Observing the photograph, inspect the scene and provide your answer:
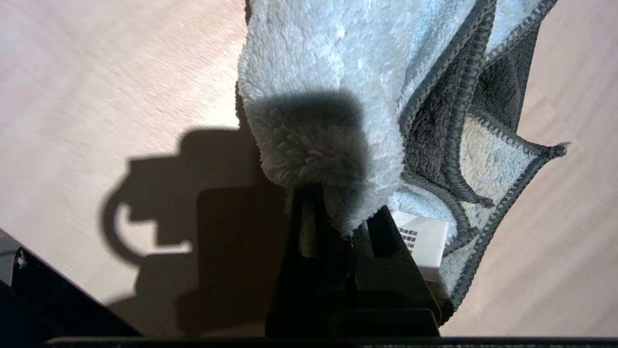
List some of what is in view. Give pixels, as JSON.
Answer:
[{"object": "light blue fluffy cloth", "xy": [347, 73]}]

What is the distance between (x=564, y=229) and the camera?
8.19 inches

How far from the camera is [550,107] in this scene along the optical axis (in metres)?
0.193

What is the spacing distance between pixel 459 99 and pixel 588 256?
17.3cm

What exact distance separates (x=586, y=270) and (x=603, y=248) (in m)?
0.019

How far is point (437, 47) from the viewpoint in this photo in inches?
5.05

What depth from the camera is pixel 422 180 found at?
152 mm

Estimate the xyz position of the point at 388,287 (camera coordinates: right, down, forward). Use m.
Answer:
(0.019, 0.027, 0.074)

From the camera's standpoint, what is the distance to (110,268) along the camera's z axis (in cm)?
15.8

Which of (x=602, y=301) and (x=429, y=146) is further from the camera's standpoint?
(x=602, y=301)

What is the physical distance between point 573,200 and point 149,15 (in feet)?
0.907

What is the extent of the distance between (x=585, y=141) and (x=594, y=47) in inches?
2.31

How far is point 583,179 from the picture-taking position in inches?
8.08

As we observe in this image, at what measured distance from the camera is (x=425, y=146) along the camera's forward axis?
5.82 inches

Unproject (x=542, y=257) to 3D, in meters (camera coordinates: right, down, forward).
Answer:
(0.158, 0.056, 0.208)

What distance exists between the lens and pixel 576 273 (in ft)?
0.705

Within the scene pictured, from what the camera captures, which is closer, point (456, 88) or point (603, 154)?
point (456, 88)
